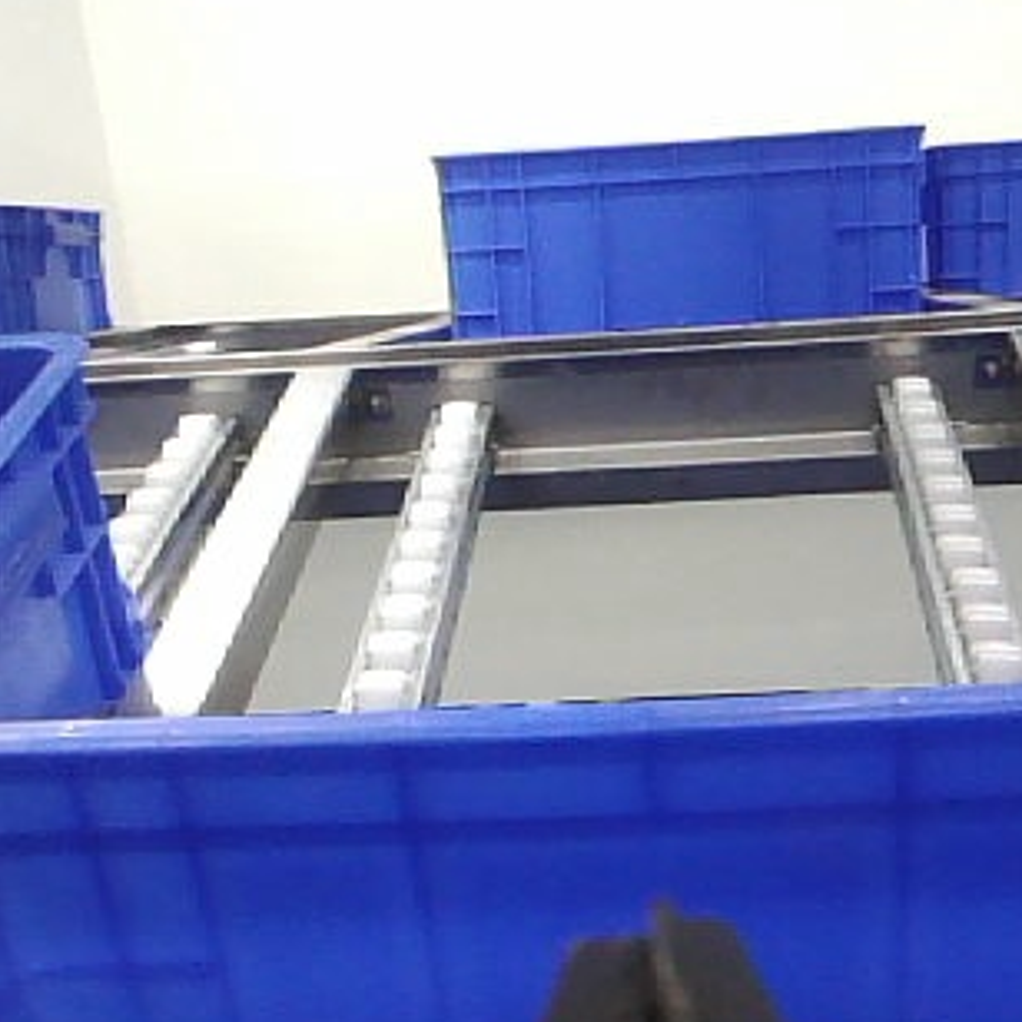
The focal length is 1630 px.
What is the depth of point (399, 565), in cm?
90.9
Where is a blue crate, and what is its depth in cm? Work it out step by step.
Position in the image: (781, 227)
Opposite edges: (450, 249), (917, 219)
Span in the image = sqrt((917 - 450)^2 + (249 - 219)^2) = 468 px
Actual span ≈ 42.0 cm
Depth = focal length * actual span / span in the image = 1630 * 42.0 / 468 = 146.3 cm
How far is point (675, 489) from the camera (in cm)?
113.0
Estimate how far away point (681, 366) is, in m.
1.120
